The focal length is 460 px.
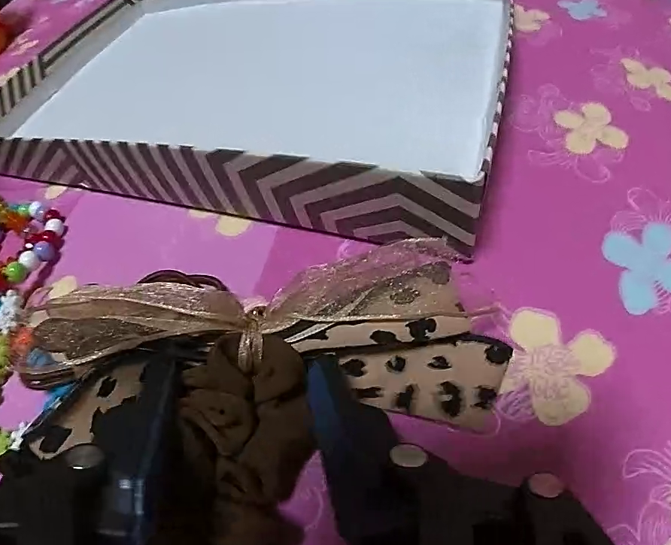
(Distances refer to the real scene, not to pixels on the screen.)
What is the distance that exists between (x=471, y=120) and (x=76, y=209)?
19.6cm

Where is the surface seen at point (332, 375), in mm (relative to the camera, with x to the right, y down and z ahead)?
(0, 24, 107)

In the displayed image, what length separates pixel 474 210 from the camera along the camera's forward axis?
0.130 m

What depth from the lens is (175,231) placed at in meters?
0.185

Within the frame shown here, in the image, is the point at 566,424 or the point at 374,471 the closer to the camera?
the point at 374,471

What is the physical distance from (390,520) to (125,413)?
5.7 cm

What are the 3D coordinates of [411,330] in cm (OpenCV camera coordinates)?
(2.1, 1.6, 12.5)

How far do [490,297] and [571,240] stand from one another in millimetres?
41

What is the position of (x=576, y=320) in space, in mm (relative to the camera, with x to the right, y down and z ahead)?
(78, 16, 134)

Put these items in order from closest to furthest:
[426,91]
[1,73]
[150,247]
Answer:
[150,247] < [426,91] < [1,73]

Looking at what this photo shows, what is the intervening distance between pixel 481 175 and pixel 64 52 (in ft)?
1.130

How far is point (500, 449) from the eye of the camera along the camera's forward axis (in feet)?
0.382

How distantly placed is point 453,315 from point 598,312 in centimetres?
5.4

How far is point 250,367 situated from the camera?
119 millimetres

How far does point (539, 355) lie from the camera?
13.0cm

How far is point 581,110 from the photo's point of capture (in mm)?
193

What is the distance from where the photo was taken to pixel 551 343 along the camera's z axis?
0.432 ft

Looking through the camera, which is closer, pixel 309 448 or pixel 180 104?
pixel 309 448

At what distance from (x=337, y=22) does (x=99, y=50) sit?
0.214m

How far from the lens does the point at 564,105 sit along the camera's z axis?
0.196 metres

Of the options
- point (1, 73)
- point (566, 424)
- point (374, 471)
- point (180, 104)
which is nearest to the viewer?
point (374, 471)

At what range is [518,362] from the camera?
0.130 m

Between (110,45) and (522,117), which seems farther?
(110,45)
